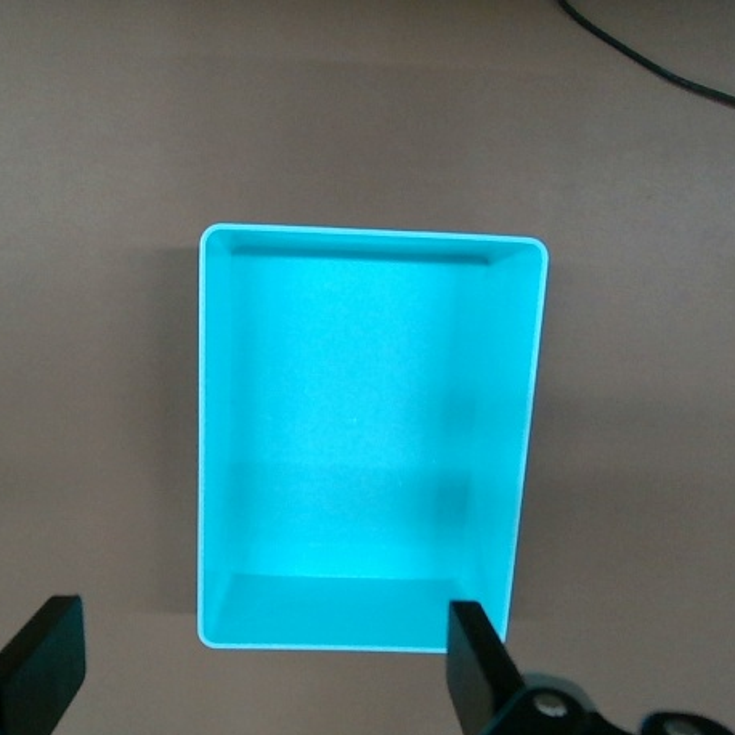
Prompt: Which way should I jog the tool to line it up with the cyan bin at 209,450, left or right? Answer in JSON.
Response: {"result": "left"}

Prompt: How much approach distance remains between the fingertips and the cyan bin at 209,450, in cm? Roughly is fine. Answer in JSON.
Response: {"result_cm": 26}

